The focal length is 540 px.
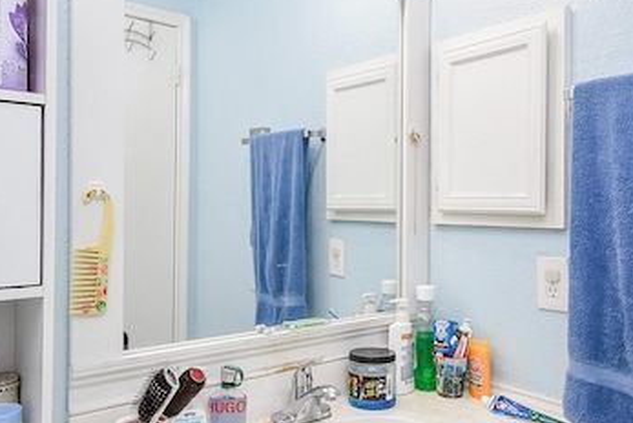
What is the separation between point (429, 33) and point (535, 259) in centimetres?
68

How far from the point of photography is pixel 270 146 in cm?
131

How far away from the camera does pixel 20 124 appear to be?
0.70 metres

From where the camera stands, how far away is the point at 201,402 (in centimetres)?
109

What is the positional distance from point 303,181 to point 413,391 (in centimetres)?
60

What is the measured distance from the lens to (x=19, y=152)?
27.6 inches

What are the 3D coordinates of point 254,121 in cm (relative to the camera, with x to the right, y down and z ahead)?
(-15, -22, 127)

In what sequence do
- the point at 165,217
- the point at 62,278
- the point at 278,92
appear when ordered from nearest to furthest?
1. the point at 62,278
2. the point at 165,217
3. the point at 278,92

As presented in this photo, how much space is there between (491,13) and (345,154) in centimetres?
51

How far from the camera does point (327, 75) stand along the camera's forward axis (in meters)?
1.41

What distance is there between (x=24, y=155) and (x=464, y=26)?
116 cm

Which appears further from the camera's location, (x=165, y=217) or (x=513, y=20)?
(x=513, y=20)

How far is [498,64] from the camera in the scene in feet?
4.40

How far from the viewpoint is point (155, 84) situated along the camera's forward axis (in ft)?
3.47

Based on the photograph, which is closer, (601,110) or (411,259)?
(601,110)

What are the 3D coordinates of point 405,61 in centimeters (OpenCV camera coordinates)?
(24, -41, 148)

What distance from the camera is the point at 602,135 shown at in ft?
3.70

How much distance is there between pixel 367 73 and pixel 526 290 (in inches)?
26.9

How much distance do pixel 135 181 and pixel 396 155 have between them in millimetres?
742

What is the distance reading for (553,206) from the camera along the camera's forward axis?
4.12ft

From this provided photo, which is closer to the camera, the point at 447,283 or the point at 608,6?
the point at 608,6

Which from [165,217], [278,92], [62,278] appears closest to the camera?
[62,278]

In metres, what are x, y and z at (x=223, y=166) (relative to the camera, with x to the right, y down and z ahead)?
(-0.21, -0.10, 1.20)
